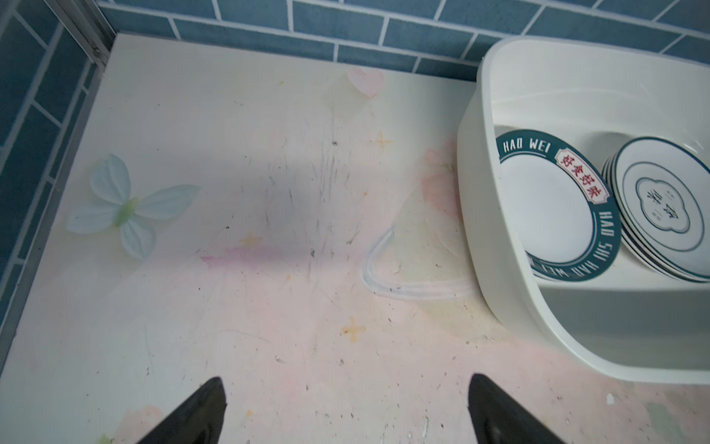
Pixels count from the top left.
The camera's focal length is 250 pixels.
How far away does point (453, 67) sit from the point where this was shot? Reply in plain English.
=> 15.0 inches or so.
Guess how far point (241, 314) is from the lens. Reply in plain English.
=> Roughly 9.4 inches from the viewpoint.
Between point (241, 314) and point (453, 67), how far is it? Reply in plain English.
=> Somewhere around 17.0 inches.
